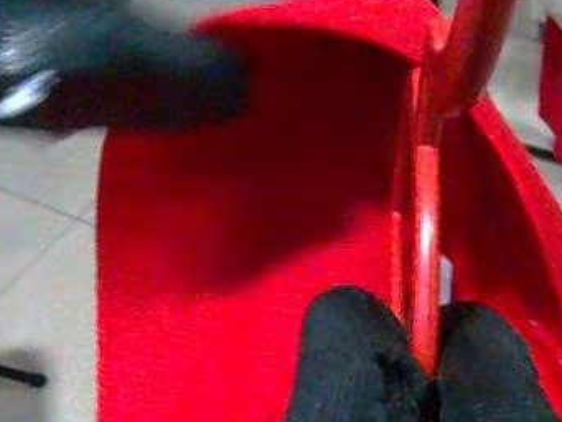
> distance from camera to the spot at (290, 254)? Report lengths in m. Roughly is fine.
~0.15 m.
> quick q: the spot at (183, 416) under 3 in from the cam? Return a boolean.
False
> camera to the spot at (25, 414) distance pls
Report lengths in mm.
~1030 mm.
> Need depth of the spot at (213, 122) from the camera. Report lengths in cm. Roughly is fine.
~12 cm.
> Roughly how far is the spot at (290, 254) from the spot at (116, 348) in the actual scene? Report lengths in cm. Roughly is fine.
~4 cm.
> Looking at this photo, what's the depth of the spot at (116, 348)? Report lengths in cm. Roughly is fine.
~15 cm.
